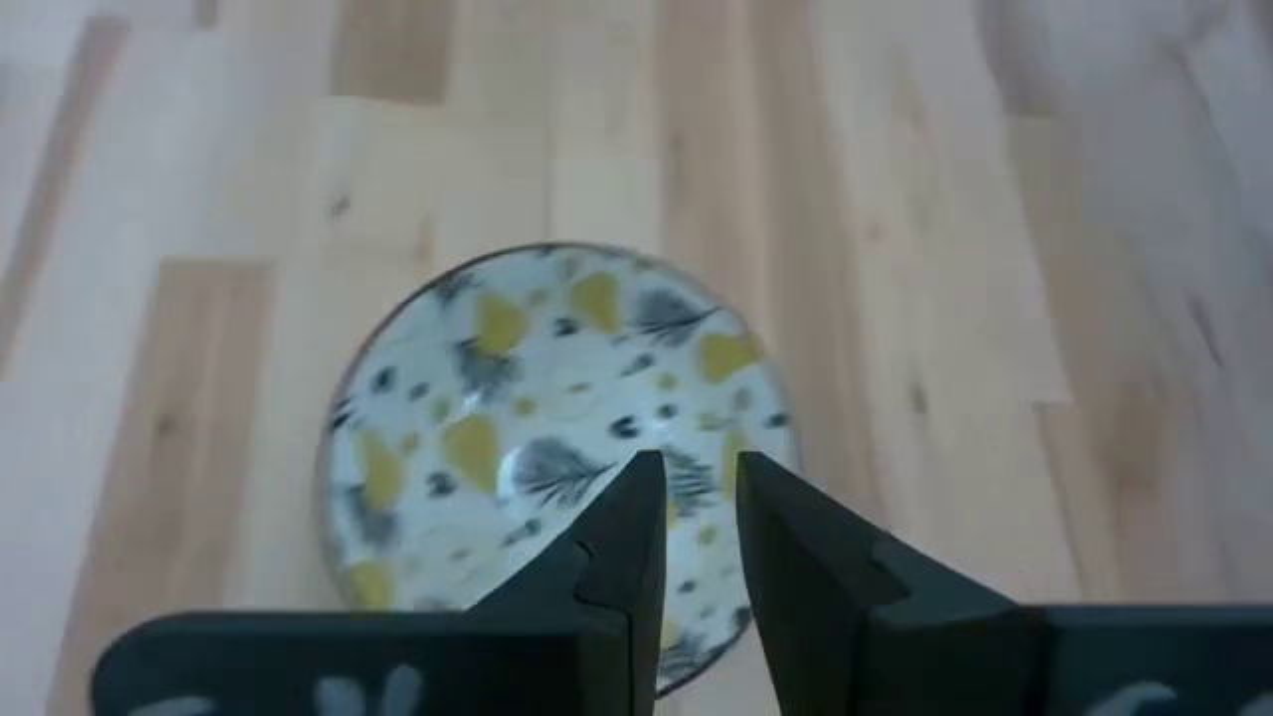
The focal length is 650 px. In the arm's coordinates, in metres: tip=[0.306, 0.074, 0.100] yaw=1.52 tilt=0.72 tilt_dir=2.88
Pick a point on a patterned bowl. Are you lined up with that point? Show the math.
Patterned bowl: pixel (559, 360)
Going straight down, the gripper lands at: (607, 530)
Offset right in the image ≈ -0.020 m
Offset up in the image ≈ 0.050 m
Image right, in the arm's axes = (cos(yaw), sin(yaw)) = (cos(1.52), sin(1.52)) = (0.051, 0.999)
Image up, in the arm's axes = (-sin(yaw), cos(yaw)) = (-0.999, 0.051)
Move = offset right * image right + offset up * image up = -0.020 * (0.051, 0.999) + 0.050 * (-0.999, 0.051) = (-0.051, -0.017) m
Target = tip + move = (0.306, 0.074) + (-0.051, -0.017) = (0.255, 0.057) m
Length of the move = sqrt((-0.051)^2 + (-0.017)^2) = 0.054 m
Lined up (within 0.02 m)? 0.054 >= 0.02, so no
